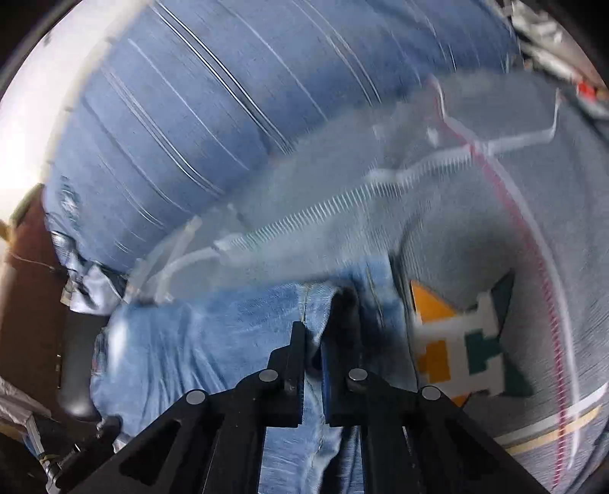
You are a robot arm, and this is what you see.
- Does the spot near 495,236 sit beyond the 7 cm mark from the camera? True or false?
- True
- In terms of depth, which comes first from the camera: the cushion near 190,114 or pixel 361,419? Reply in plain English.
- Pixel 361,419 is the nearer one.
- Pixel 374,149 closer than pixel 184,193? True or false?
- True
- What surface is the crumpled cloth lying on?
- It lies on a soft grey fabric surface with stitched lines and a patch of orange, white and dark green shapes.
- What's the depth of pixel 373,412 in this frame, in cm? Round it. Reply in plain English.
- I'd say 6 cm.
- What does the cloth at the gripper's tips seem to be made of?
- Blue denim
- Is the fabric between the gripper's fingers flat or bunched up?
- Bunched up
